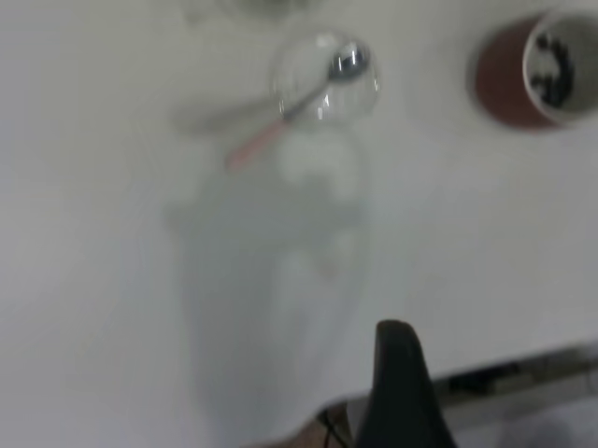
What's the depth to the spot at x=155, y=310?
49.0 centimeters
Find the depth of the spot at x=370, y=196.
48.8 centimeters
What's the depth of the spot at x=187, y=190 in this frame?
47.7 centimeters
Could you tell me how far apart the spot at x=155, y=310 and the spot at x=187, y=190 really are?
10.7 centimeters
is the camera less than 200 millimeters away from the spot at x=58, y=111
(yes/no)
No
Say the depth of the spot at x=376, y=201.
48.9 centimeters
